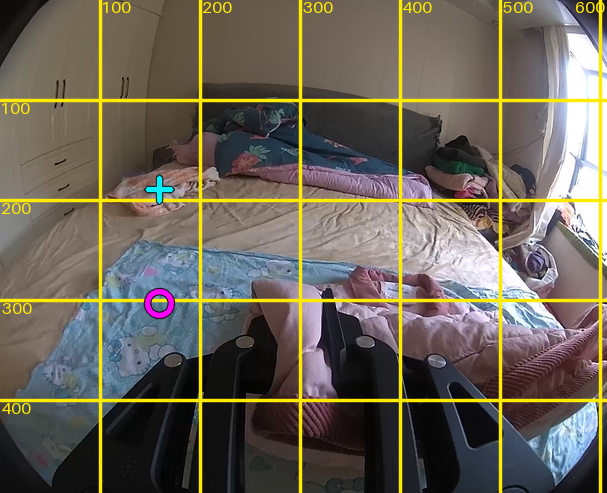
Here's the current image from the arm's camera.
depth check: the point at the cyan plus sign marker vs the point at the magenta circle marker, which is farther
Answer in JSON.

{"answer": "point at the cyan plus sign marker"}

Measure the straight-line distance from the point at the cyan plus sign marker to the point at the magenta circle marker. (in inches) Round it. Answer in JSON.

{"answer_in": 23}

